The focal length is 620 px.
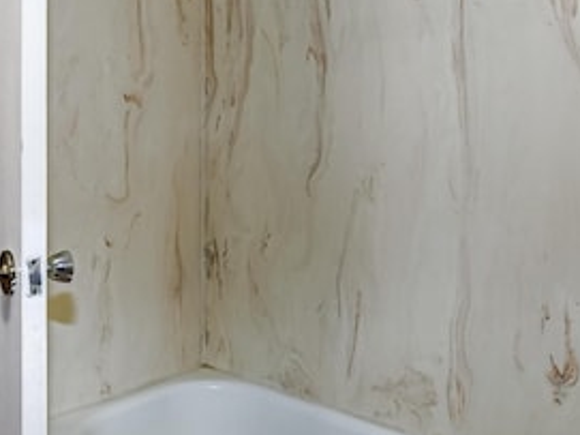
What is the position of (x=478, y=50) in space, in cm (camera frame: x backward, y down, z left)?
(-145, -38, -42)

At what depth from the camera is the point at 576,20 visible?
1.33 meters

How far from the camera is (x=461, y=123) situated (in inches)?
59.0

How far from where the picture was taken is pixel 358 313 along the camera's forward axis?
1.72m

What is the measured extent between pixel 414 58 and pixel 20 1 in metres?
1.00

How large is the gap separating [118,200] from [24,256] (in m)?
0.88

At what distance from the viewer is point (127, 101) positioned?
1.70m

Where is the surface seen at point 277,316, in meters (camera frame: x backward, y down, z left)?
(-1.89, 0.28, 0.05)

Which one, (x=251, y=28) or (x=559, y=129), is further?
(x=251, y=28)

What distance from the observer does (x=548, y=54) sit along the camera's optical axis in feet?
4.50

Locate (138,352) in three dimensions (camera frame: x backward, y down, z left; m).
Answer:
(-1.84, 0.39, 0.45)

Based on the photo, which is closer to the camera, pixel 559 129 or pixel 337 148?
pixel 559 129

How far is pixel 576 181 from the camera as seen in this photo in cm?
138

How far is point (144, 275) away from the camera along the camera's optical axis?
1.83m

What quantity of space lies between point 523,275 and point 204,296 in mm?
958

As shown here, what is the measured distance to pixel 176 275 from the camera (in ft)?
6.34

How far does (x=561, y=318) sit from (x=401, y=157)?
1.54 ft

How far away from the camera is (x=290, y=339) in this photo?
1871 millimetres

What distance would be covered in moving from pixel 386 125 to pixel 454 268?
14.6 inches

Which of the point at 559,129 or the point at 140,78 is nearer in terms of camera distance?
the point at 559,129

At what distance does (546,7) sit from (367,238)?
2.23 feet
